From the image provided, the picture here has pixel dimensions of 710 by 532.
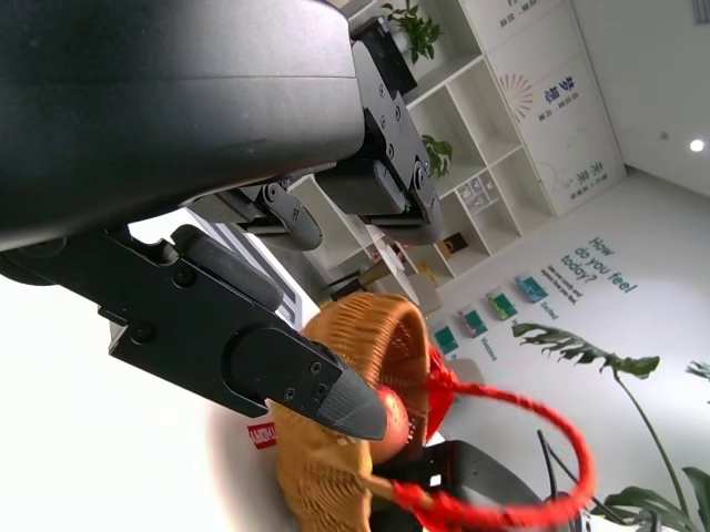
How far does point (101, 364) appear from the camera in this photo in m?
0.26

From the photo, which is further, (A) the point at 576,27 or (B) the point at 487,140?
(B) the point at 487,140

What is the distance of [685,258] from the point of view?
2.98 meters

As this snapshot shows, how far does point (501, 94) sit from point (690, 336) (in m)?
2.17

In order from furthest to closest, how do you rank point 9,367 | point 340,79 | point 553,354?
point 553,354 → point 9,367 → point 340,79

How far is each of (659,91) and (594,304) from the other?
5.035 feet

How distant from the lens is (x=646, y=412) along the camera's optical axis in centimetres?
246.3

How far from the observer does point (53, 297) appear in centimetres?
25.7

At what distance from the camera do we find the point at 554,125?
3.65 m

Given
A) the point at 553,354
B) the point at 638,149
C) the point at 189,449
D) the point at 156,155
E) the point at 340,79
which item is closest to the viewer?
the point at 156,155

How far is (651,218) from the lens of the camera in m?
3.37

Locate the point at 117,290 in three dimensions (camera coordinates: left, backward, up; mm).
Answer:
(46, -82, -5)

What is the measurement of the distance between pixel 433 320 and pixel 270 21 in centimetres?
400.2

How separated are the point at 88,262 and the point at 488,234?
4.41 metres

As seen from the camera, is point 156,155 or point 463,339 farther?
point 463,339

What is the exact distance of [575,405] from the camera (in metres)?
2.73

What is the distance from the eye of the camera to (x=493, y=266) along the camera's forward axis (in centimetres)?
404.0

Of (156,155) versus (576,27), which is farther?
(576,27)

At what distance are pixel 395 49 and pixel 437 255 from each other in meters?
1.87

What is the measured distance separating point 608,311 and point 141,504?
3362mm

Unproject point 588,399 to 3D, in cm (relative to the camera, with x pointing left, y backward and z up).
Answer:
(-140.6, -269.7, -82.7)

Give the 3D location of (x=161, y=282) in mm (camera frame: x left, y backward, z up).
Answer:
(39, -86, -3)

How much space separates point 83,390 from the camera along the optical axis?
0.777 feet
